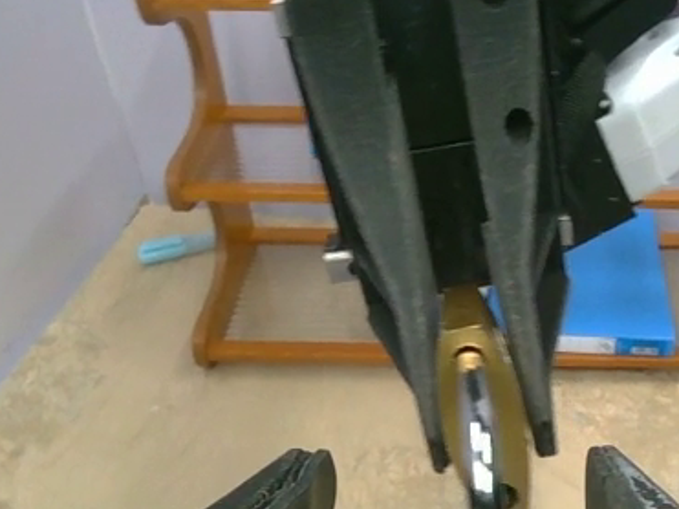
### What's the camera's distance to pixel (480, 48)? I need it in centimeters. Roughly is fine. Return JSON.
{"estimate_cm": 20}

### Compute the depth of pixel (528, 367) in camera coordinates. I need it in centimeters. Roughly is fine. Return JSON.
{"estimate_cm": 18}

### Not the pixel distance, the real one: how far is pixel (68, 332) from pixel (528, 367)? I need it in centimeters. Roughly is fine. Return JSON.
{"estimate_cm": 67}

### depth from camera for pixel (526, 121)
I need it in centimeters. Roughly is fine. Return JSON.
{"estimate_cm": 20}

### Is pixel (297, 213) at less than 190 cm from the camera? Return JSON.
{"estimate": true}

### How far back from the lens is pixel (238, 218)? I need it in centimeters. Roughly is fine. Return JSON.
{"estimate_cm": 81}

